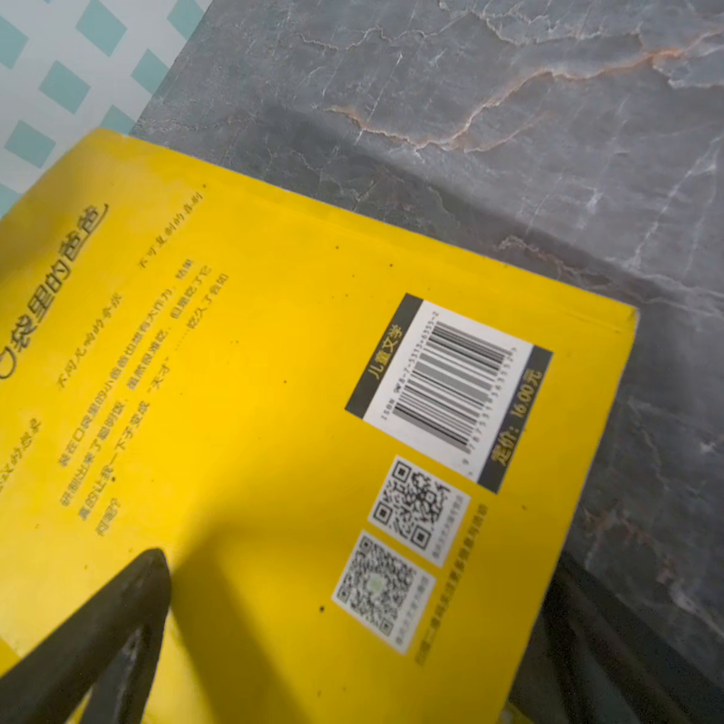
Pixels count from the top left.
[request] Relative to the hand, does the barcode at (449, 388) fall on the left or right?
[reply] right
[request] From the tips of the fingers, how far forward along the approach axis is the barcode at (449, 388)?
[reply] 2.1 cm
